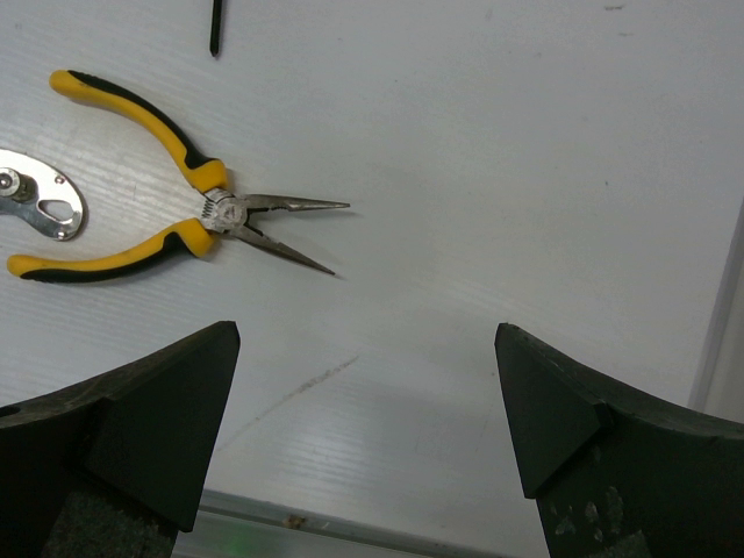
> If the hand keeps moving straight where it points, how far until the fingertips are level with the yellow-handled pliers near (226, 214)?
8.3cm.
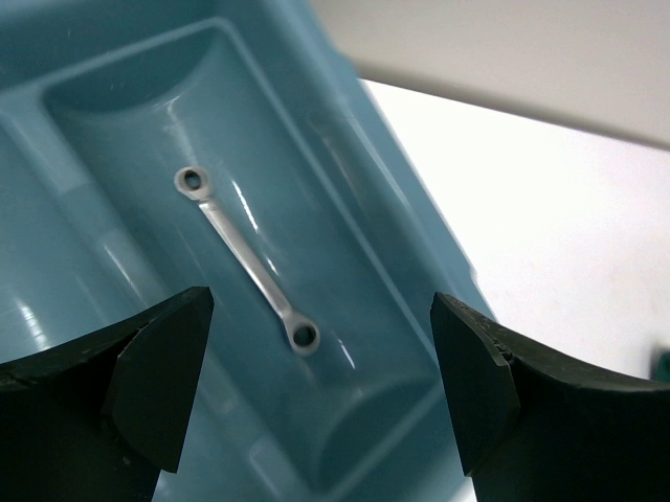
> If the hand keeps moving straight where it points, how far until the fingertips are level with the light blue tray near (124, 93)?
12.4cm.
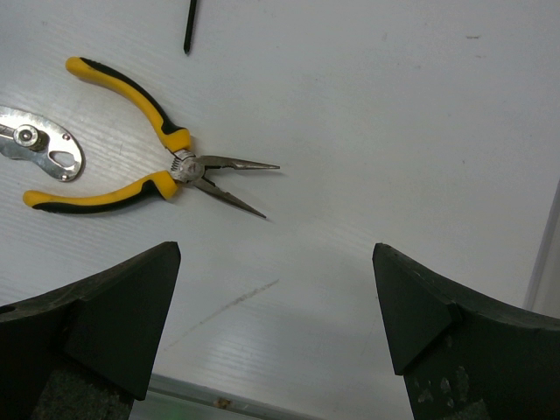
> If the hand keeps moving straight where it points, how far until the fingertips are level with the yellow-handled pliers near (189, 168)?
8.3cm.
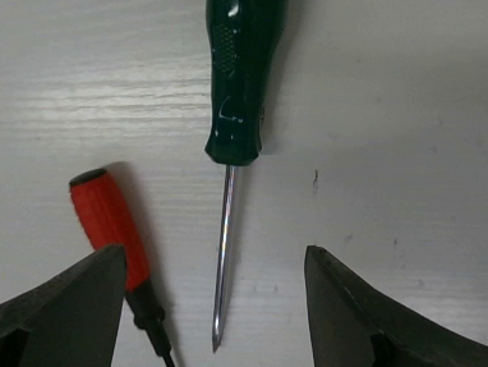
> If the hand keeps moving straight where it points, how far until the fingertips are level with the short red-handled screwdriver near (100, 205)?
5.9cm.
